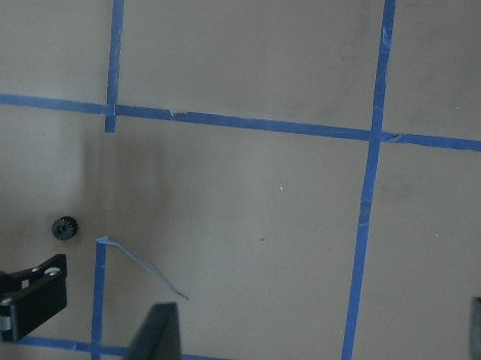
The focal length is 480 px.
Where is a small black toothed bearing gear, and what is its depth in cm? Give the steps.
Location: (65, 226)
Edges: (53, 233), (76, 222)
Span in pixels = sqrt((76 - 53)^2 + (233 - 222)^2) = 25 px
True span ≈ 2.4 cm
Distance = focal length * true span / span in pixels = 480 * 2.4 / 25 = 46.1 cm
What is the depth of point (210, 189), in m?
0.451
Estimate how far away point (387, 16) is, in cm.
42.8
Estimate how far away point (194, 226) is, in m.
0.456
